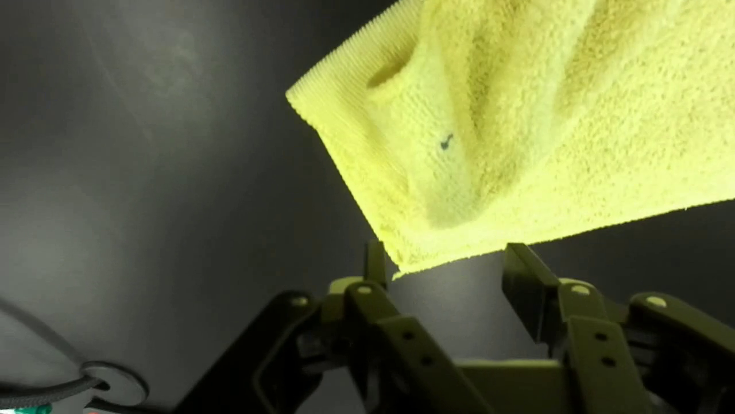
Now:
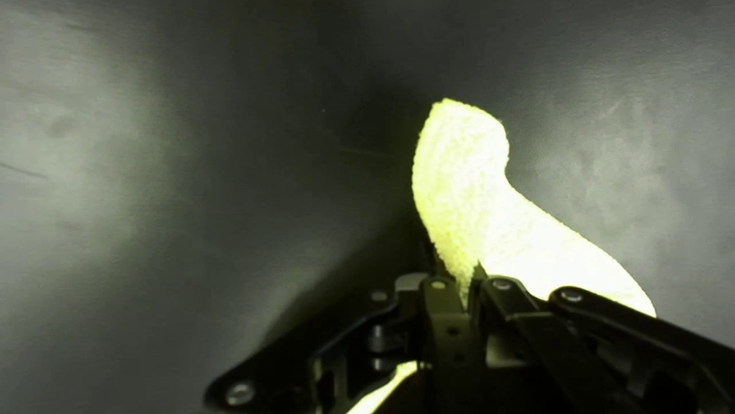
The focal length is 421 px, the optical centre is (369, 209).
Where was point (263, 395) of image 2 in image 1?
on the gripper
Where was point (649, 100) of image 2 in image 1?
out of view
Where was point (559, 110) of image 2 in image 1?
out of view
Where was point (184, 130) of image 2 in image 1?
out of view
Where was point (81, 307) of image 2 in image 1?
out of view
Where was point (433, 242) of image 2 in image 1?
moved
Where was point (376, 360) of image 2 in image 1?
on the gripper
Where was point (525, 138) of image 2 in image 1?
out of view
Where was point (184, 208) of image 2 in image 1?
out of view
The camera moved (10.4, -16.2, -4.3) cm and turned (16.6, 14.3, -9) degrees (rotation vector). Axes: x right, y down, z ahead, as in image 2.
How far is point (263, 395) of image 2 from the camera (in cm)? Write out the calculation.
Same point in image 1: it moves with the camera, so can't triangulate
Depth by eye ≈ 8.4 cm
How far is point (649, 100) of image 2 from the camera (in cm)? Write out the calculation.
Same point in image 1: out of view, so can't triangulate
Depth by eye ≈ 17.9 cm
